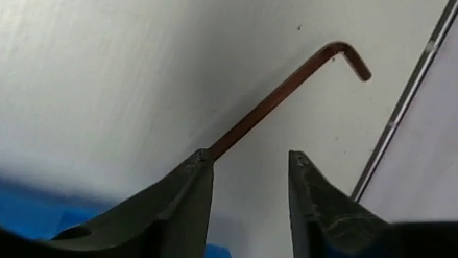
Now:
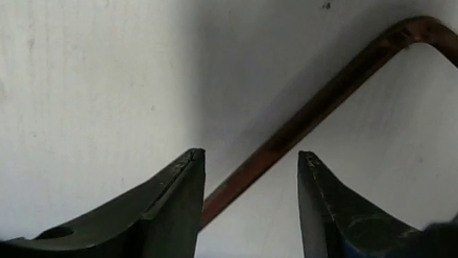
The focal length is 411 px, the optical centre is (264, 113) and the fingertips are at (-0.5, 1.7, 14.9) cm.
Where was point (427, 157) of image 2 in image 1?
[340, 136]
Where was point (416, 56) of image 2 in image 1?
[336, 65]
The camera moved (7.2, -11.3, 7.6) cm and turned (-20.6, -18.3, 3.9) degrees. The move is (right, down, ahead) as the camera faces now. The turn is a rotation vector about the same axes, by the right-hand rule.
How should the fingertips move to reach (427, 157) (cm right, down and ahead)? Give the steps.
Same point in image 1: (340, 136)
Lens distortion: small
Without the rotation = (340, 136) rotated by (20.6, 18.3, -3.9) degrees = (496, -35)
Disparity in y = -35 - 157 = -192 px
Pixels from centre = -35 - 113 = -148 px
Depth = (focal length × move down - pixels from centre × move ahead) / disparity = (411 × (-11.3) - (-148) × 7.6) / (-192) = (-4644.3 - (-1124.8)) / (-192) = -3519.5 / (-192) = 18.3 cm
Right of the camera = (x - centre x) × depth / focal length = (427 - 264) × 18.3 / 411 = 7.3 cm
Down from the camera = (y - centre y) × depth / focal length = (157 - 113) × 18.3 / 411 = 2.0 cm
Offset = (right, down, depth) - fingertips = (7.3, 2.0, 18.3) - (-0.5, 1.7, 14.9) = (7.8, 0.3, 3.4) cm
Would the fingertips close on that exact spot? no
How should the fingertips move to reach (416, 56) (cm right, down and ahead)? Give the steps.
Same point in image 1: (336, 65)
Lens distortion: small
Without the rotation = (336, 65) rotated by (20.6, 18.3, -3.9) degrees = (496, -129)
Disparity in y = -129 - 56 = -185 px
Pixels from centre = -129 - 113 = -242 px
Depth = (focal length × move down - pixels from centre × move ahead) / disparity = (411 × (-11.3) - (-242) × 7.6) / (-185) = (-4644.3 - (-1839.2)) / (-185) = -2805.1 / (-185) = 15.2 cm
Right of the camera = (x - centre x) × depth / focal length = (416 - 264) × 15.2 / 411 = 5.6 cm
Down from the camera = (y - centre y) × depth / focal length = (56 - 113) × 15.2 / 411 = -2.1 cm
Offset = (right, down, depth) - fingertips = (5.6, -2.1, 15.2) - (-0.5, 1.7, 14.9) = (6.1, -3.8, 0.3) cm
Would the fingertips close on that exact spot? no
